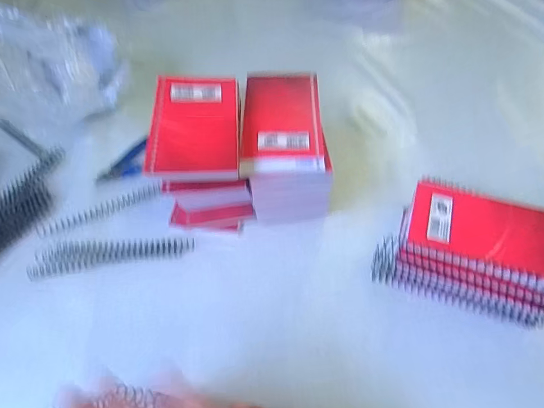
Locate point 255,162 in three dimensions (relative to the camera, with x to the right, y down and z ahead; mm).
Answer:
(-16, -39, 348)

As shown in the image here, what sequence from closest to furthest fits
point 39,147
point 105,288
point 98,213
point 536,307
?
point 536,307 → point 105,288 → point 98,213 → point 39,147

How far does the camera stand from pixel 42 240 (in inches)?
16.36

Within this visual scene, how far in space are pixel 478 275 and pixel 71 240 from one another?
41.5cm

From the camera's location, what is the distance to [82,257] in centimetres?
40.3

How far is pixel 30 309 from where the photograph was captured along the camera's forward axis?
36.6 centimetres

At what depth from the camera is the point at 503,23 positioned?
70.5 centimetres

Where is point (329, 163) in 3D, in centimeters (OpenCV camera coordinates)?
(5.4, -3.8, 35.3)

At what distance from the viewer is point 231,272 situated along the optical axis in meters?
0.392

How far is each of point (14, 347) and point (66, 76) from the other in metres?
0.342

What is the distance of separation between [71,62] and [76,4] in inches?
13.93

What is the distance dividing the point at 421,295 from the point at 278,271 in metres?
0.144

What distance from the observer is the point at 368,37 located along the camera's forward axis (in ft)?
2.179

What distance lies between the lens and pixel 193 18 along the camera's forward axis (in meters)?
0.760

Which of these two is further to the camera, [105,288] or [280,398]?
[105,288]

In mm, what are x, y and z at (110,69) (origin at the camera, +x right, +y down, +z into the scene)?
(-226, -188, 516)

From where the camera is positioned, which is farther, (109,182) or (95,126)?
(95,126)

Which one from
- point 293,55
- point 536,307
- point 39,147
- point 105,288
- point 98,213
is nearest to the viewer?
point 536,307

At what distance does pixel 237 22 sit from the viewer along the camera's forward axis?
0.758 m

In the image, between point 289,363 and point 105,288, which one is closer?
point 289,363

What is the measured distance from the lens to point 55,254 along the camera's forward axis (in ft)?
1.327

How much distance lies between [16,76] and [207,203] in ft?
1.027

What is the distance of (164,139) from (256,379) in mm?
233
